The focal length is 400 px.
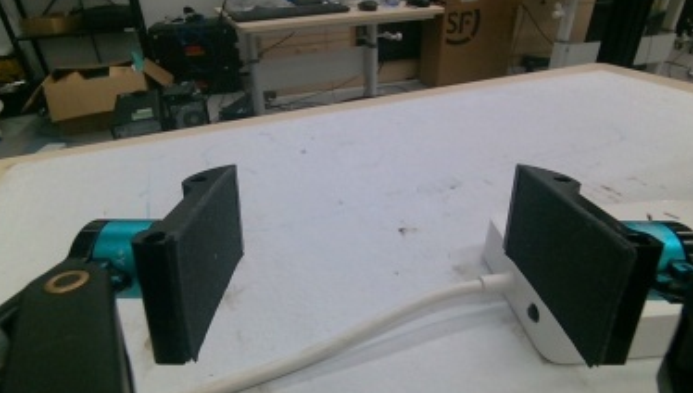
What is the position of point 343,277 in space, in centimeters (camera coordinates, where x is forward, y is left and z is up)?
(25.0, 0.2, -5.0)

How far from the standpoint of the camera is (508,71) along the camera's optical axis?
2.80 meters

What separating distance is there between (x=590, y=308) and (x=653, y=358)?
0.17 metres

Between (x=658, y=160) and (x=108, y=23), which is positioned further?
(x=108, y=23)

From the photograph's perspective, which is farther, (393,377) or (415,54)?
(415,54)

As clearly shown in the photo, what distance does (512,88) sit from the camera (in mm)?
557

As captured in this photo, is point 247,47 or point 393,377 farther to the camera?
point 247,47

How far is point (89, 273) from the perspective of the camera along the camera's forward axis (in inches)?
2.52

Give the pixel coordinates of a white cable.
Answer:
[354,336]

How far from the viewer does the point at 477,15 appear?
2.48 meters

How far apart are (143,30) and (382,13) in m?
1.81

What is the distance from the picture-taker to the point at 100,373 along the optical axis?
46 millimetres

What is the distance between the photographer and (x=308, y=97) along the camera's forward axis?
8.231 feet

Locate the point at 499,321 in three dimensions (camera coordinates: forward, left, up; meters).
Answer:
(0.218, -0.082, -0.067)

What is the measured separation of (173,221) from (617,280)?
0.08 m

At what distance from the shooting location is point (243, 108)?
231.7 centimetres

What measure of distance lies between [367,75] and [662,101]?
5.305 feet

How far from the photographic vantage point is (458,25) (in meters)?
2.48
